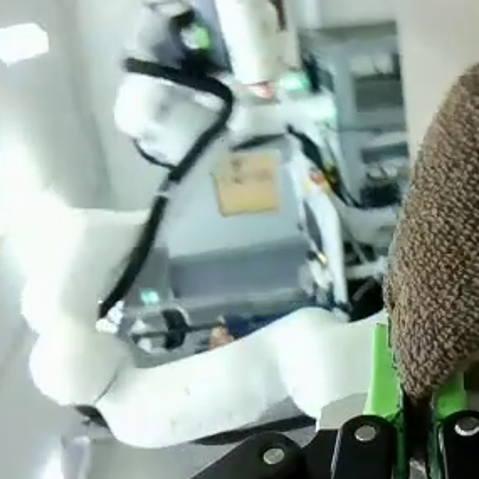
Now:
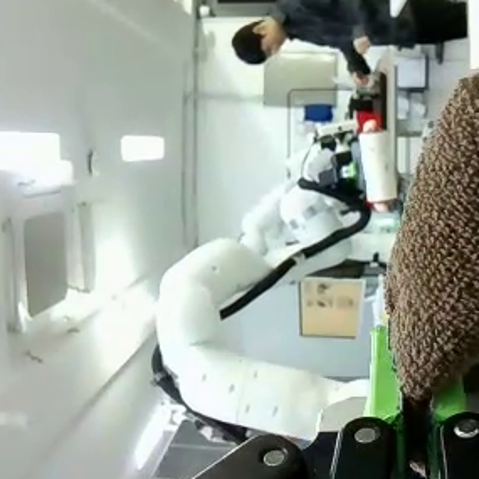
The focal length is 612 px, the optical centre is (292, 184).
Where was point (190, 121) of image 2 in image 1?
[68, 4]
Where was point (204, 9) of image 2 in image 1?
out of view
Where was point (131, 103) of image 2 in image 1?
out of view
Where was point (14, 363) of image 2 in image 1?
out of view
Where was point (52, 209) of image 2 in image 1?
out of view
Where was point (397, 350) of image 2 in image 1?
on the gripper
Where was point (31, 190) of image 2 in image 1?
out of view
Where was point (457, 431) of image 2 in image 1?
on the gripper
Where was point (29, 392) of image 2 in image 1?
out of view
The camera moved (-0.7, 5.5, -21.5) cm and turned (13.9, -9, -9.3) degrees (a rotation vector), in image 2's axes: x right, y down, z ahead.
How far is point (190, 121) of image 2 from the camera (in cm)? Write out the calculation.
Same point in image 1: (68, 4)
Lens distortion: too large to triangulate
Estimated depth ≈ 617.3 cm
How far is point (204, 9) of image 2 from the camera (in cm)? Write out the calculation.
Same point in image 1: out of view, so can't triangulate
Estimated depth ≈ 617.3 cm
